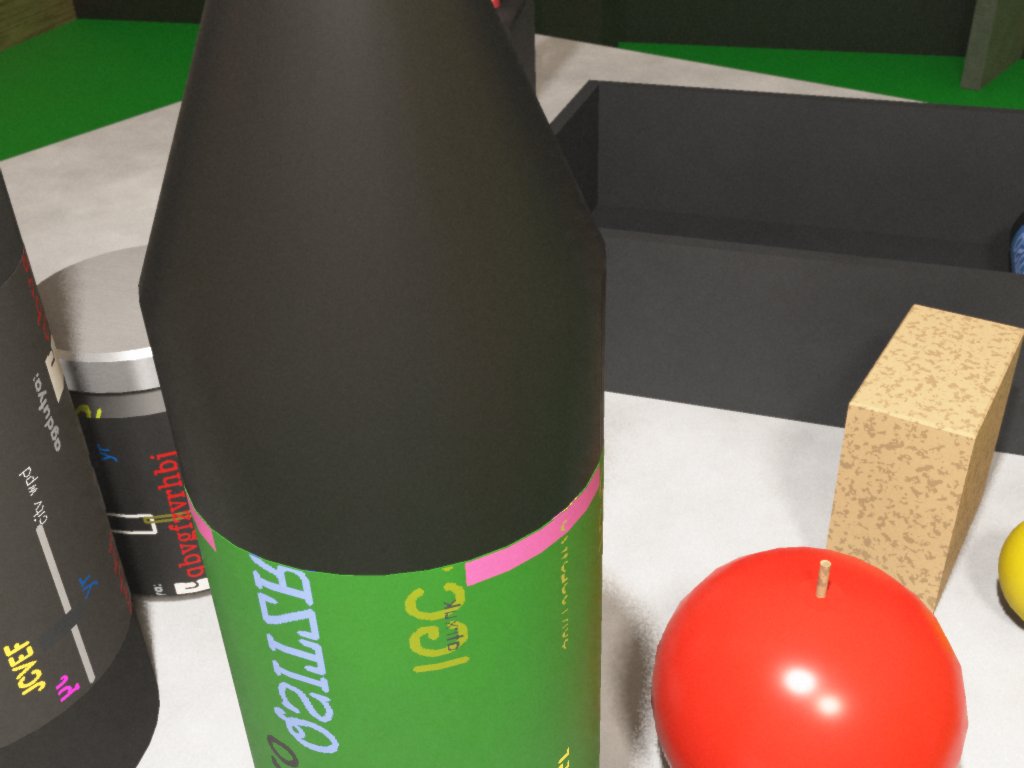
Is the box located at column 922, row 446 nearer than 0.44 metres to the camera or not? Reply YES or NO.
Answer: YES.
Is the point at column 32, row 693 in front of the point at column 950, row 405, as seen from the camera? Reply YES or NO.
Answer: YES.
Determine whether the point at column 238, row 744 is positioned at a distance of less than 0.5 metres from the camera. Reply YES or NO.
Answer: YES.
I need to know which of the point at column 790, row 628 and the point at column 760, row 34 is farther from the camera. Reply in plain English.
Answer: The point at column 760, row 34, by depth.
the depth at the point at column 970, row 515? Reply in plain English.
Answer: The point at column 970, row 515 sits about 0.382 metres away.
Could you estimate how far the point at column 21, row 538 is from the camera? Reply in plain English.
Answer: 0.260 metres, roughly.
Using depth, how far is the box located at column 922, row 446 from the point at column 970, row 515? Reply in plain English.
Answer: Approximately 0.070 metres.
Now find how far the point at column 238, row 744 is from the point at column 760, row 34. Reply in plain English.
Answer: Estimated: 3.049 metres.
